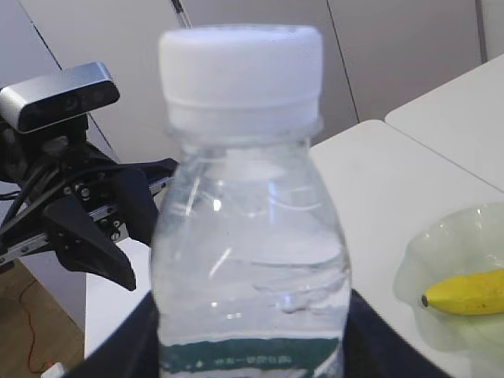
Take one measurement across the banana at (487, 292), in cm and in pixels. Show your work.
Actual size ≈ 4.1 cm
Endpoints: (483, 273), (493, 313)
Size in pixels = √((493 − 483)² + (313 − 273)²) = 41 px
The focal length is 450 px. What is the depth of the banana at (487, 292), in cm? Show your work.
Distance = focal length × actual size ÷ size in pixels = 450 × 4.1 ÷ 41 = 45.0 cm
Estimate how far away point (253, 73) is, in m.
0.079
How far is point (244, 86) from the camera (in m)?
0.080
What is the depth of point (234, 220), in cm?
8.6
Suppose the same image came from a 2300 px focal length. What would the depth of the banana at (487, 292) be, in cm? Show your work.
Distance = focal length × actual size ÷ size in pixels = 2300 × 4.1 ÷ 41 = 230.0 cm
